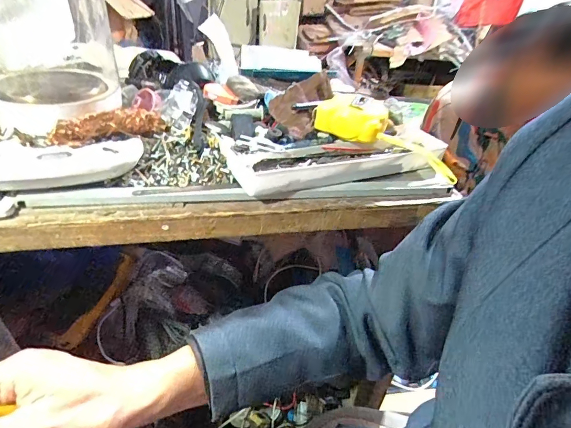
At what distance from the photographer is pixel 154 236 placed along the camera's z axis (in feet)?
1.287

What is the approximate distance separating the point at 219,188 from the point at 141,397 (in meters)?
0.211

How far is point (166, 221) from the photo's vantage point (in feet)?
1.259

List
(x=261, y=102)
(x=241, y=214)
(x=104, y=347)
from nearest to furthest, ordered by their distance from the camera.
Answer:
(x=241, y=214), (x=261, y=102), (x=104, y=347)

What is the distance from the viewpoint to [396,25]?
7.305ft

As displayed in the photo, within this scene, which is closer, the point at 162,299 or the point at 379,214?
the point at 379,214

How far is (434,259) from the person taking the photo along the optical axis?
0.303 meters

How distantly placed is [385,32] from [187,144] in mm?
2139

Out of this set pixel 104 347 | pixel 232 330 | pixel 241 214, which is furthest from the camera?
pixel 104 347

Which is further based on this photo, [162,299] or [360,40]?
[360,40]

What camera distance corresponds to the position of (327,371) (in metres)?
0.369

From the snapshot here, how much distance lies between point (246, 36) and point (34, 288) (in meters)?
2.415

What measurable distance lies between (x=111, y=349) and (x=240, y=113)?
1.518 ft

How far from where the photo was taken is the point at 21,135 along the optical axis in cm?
39.0

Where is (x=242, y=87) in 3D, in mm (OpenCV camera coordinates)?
(-56, -163, 492)

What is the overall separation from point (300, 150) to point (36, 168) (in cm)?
26.5

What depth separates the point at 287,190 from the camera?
0.409m

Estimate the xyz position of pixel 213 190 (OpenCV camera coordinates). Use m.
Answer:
(-0.077, -0.025, 0.407)

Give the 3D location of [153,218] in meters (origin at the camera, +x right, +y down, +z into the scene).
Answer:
(-0.131, 0.005, 0.379)

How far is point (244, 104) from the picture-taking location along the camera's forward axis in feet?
1.586

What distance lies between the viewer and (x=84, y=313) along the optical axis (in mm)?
655

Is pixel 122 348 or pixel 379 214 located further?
pixel 122 348

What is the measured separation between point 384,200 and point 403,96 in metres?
1.885
